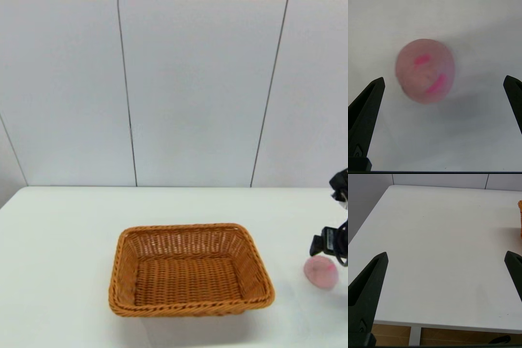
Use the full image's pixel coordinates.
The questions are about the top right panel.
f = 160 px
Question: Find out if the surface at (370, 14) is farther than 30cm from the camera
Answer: No.

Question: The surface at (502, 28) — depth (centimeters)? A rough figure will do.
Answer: About 23cm.

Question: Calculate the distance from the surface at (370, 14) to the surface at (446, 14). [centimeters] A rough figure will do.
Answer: About 10cm.

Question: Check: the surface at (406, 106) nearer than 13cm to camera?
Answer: No.

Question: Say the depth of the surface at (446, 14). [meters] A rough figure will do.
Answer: About 0.21m.

